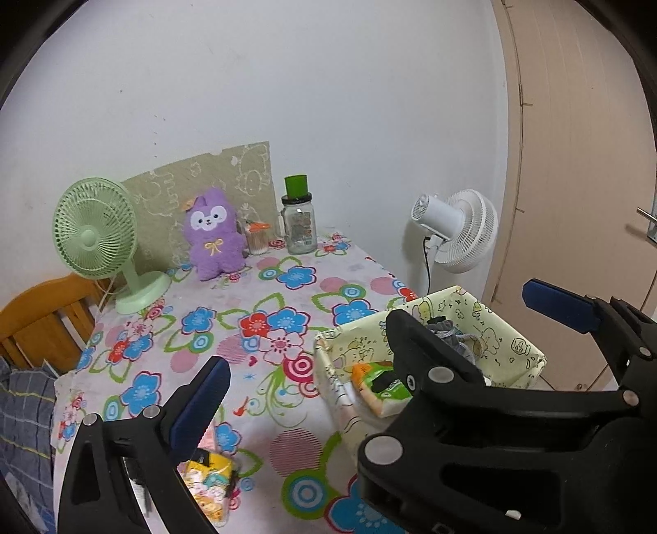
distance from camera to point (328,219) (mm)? about 752 millimetres
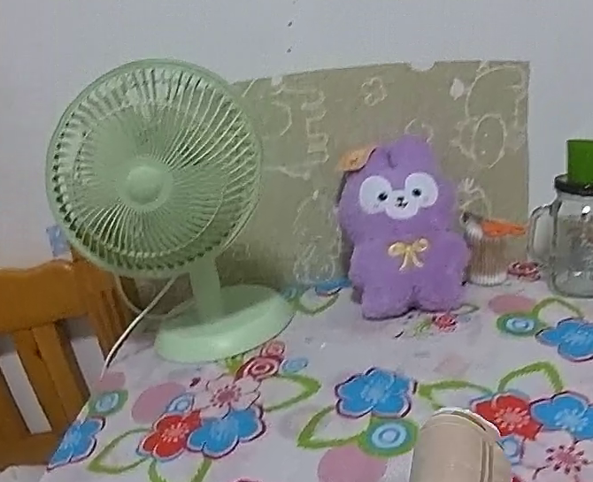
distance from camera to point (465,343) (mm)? about 524 millimetres
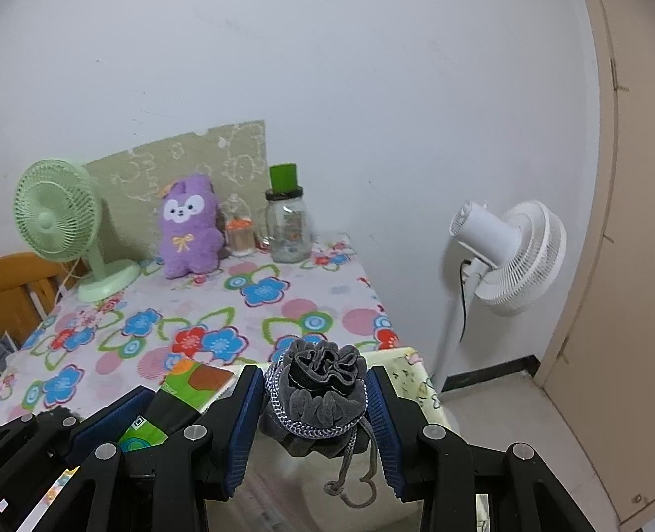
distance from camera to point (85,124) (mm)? about 510 millimetres
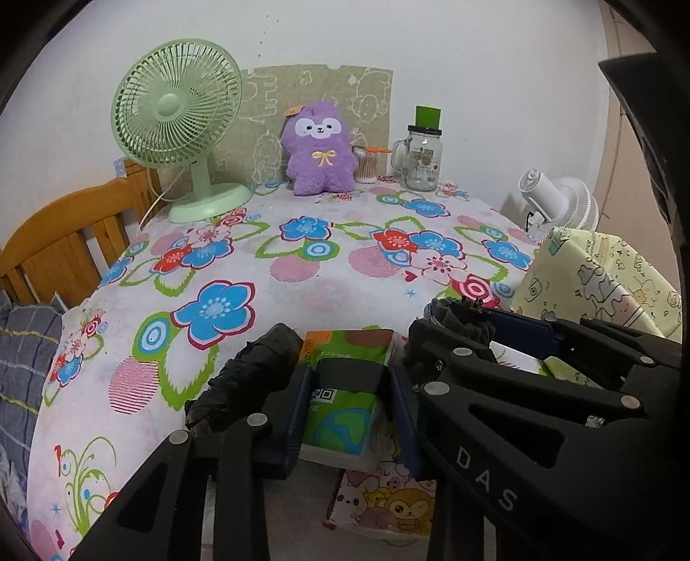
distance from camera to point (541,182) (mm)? about 535 millimetres
